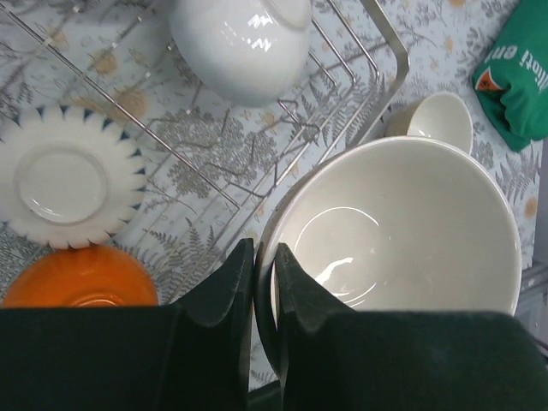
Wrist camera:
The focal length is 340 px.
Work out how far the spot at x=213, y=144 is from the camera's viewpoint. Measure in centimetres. About 34.2 centimetres.
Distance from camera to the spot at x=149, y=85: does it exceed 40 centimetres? No
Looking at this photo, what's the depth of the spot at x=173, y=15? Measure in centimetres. The camera is 23.2 centimetres from the spot at x=173, y=15.
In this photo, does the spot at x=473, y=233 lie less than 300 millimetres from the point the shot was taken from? Yes
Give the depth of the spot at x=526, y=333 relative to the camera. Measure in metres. Around 0.033 metres.
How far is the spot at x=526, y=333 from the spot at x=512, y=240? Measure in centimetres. 13.2 centimetres or so.
